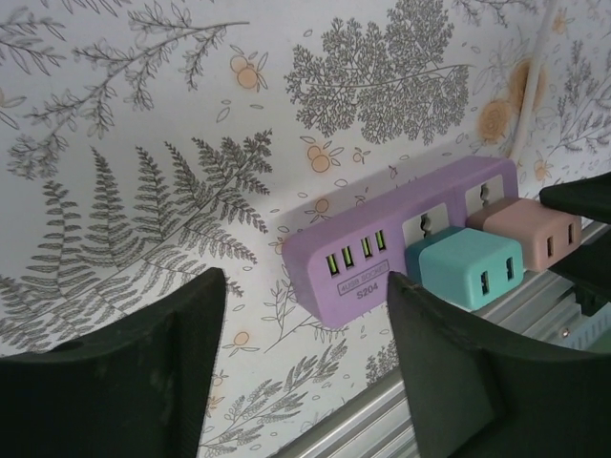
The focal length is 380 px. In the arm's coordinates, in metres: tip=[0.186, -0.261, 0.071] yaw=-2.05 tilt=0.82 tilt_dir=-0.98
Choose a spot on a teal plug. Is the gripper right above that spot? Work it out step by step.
Teal plug: at (474, 266)
Spot straight below the gripper: (253, 246)
Error right in the picture ≈ 0.081 m
Error up in the picture ≈ -0.003 m
Picture right, in the arm's axes = (cos(yaw), sin(yaw)) = (cos(-2.05), sin(-2.05)) = (-0.461, -0.887)
Picture up, in the arm's axes = (-sin(yaw), cos(yaw)) = (0.887, -0.461)
Move = error right · picture right + error up · picture up = 0.081 · (-0.461, -0.887) + (-0.003) · (0.887, -0.461) = (-0.040, -0.070) m
Goal = tip + move = (0.186, -0.261) + (-0.040, -0.070) = (0.146, -0.331) m
Length of the move = √((-0.040)² + (-0.070)²) = 0.081 m
Lined up (within 0.02 m)? 0.081 ≥ 0.02, so no
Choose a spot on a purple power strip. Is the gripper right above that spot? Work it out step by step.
Purple power strip: at (338, 298)
Spot straight below the gripper: (253, 246)
Error right in the picture ≈ 0.036 m
Error up in the picture ≈ -0.025 m
Picture right, in the arm's axes = (cos(yaw), sin(yaw)) = (cos(-2.05), sin(-2.05)) = (-0.461, -0.887)
Picture up, in the arm's axes = (-sin(yaw), cos(yaw)) = (0.887, -0.461)
Move = error right · picture right + error up · picture up = 0.036 · (-0.461, -0.887) + (-0.025) · (0.887, -0.461) = (-0.039, -0.020) m
Goal = tip + move = (0.186, -0.261) + (-0.039, -0.020) = (0.147, -0.281) m
Length of the move = √((-0.039)² + (-0.020)²) = 0.044 m
Lined up (within 0.02 m)? 0.044 ≥ 0.02, so no
